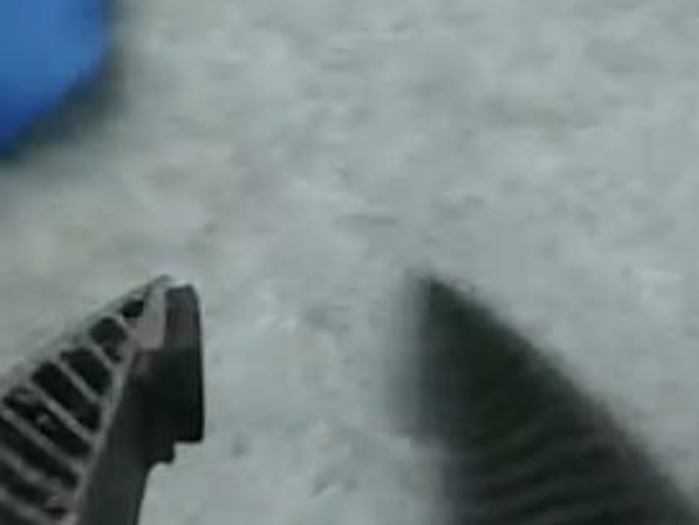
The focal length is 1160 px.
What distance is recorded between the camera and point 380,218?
0.20 meters

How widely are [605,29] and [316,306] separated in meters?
0.08

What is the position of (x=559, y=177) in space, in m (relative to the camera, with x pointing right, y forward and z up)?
(0.038, 0.211, 0.015)

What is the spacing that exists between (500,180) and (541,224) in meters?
0.01

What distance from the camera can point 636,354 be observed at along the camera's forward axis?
0.661ft

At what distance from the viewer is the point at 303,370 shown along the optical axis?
191mm

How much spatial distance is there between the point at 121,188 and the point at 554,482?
0.373 ft

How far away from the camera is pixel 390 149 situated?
207 millimetres

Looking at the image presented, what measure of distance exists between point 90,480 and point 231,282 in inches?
3.84

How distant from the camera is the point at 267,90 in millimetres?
207

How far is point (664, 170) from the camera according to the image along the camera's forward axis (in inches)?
8.47

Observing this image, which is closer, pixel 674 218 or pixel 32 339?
pixel 32 339

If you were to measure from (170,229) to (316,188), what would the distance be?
0.03 metres

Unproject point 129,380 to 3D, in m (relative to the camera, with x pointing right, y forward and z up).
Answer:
(-0.021, 0.112, -0.011)

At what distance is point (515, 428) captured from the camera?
11.1 centimetres

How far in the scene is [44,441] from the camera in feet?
0.33

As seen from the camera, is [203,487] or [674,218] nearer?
[203,487]

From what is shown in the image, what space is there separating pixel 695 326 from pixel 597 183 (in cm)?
3.0

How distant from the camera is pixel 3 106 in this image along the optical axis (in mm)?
189

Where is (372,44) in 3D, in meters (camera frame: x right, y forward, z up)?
(0.004, 0.214, 0.040)
